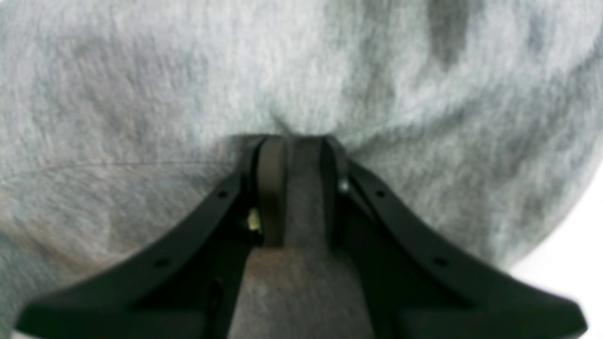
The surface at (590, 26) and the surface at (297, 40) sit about 11.8 cm from each other.
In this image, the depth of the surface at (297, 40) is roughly 11.0 cm.
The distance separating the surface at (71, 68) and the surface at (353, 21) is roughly 12.6 cm.
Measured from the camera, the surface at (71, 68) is 11.4 cm away.
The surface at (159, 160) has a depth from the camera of 10.8 cm.
